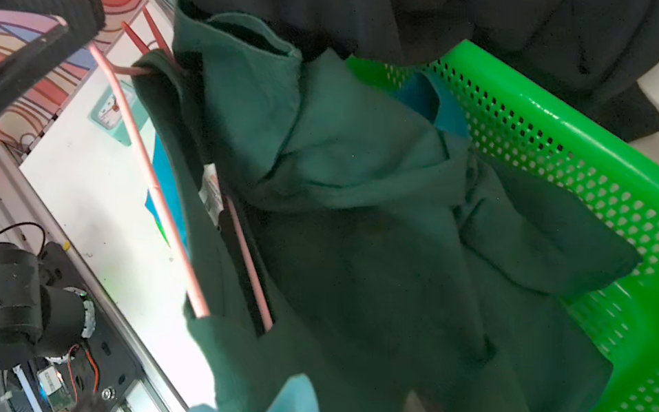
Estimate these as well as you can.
distance camera point (626, 162)
(in mm) Around 304 mm.
Along the viewing direction, how far away is point (639, 224)? (in mm) Around 323 mm.
How do point (80, 8) and point (215, 6) compare, which is closer to the camera? Point (80, 8).
distance camera point (147, 278)
(in mm) Around 477 mm.
